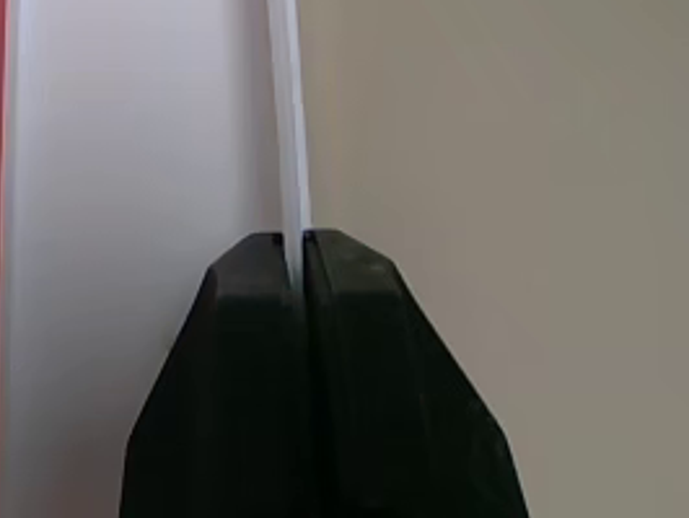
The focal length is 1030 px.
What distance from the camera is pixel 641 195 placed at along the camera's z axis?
0.130 m

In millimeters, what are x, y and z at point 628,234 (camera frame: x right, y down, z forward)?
(34, -3, 129)

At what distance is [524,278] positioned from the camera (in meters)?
0.126

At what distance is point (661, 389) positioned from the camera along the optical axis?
124 mm

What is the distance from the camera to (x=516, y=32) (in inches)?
5.35

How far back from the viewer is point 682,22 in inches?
5.40

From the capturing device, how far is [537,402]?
0.122 meters

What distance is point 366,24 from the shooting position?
13.5 centimetres

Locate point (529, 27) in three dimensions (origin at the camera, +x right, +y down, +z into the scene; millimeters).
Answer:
(24, -30, 136)

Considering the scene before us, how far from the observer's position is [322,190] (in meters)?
0.140

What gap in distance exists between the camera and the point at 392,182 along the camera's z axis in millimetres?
129

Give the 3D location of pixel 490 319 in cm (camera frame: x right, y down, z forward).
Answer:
(1.7, 0.7, 12.5)
